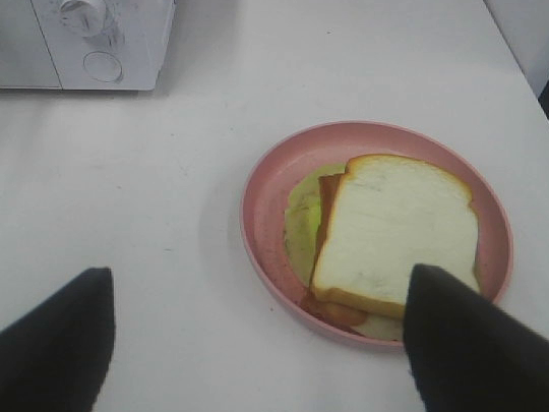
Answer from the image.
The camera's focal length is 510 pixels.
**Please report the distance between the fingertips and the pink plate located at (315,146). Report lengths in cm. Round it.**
roughly 35 cm

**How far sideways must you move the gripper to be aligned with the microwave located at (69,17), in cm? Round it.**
15 cm to the left

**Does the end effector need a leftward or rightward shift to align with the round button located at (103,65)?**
left

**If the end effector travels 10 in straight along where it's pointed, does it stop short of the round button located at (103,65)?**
yes

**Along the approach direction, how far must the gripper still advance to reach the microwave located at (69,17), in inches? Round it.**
roughly 14 in

